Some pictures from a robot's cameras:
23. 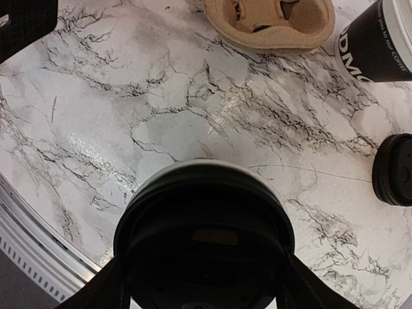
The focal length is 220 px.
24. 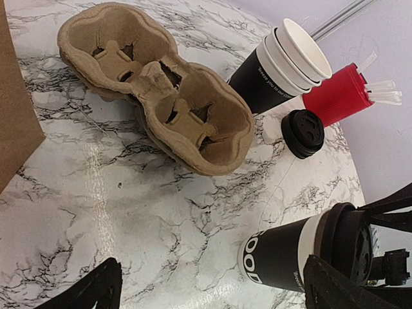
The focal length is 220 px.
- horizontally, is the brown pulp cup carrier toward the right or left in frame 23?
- Right
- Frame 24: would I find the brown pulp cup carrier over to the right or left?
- Left
